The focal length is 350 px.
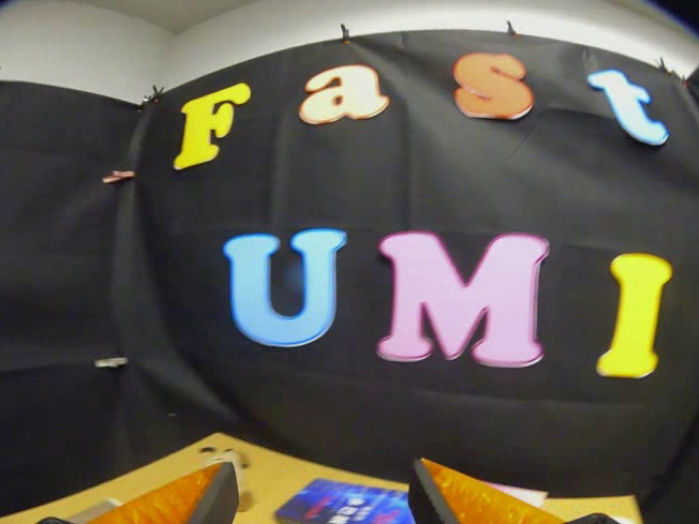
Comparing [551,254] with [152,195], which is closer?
[551,254]

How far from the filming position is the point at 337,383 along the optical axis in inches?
30.75

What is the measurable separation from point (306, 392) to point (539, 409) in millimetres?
560

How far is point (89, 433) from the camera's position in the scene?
0.75 m

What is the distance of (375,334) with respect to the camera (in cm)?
75.6

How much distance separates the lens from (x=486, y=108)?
702 millimetres

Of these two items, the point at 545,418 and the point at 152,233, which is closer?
the point at 545,418

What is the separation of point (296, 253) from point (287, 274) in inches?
2.50

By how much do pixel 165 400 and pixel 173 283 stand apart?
0.46 metres

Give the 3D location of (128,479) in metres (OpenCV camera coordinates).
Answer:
(-0.529, 0.561, 0.550)

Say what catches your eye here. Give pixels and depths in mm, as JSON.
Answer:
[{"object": "blue booklet", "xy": [345, 512], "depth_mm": 462}]

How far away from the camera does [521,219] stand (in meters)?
0.66

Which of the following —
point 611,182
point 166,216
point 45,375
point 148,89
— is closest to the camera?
point 611,182

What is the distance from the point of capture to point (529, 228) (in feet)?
2.15

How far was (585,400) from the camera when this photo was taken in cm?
56.9

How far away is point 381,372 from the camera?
743 millimetres

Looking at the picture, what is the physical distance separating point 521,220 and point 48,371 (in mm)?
1342

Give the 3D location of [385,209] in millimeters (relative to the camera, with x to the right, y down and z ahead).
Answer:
(79, -135, 772)
